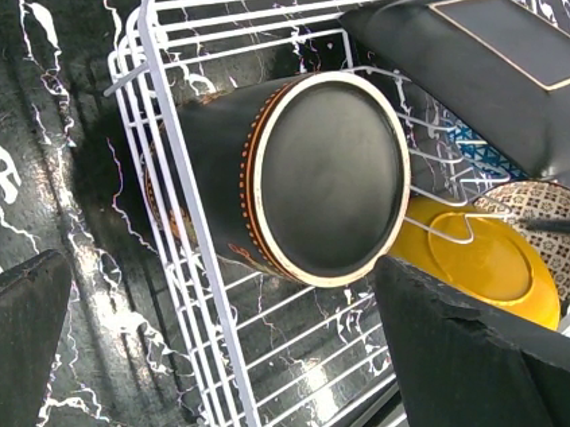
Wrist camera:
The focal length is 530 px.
Operator: how far ahead of the gripper tips is the rack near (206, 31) along its axis
Report lengths in cm. Return JSON.
Robot: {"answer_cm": 24.1}
Operator: Is the yellow plate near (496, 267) beyond where the jaws end up after a 20 centimeters advance along their pointing direction? Return JSON.
Robot: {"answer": false}
Operator: Right or left: which way to slide the gripper toward the yellow plate? Return JSON.
Robot: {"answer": "right"}
Operator: Checking alignment with the rack: does the arm go left or right? Return JSON.
Robot: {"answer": "left"}
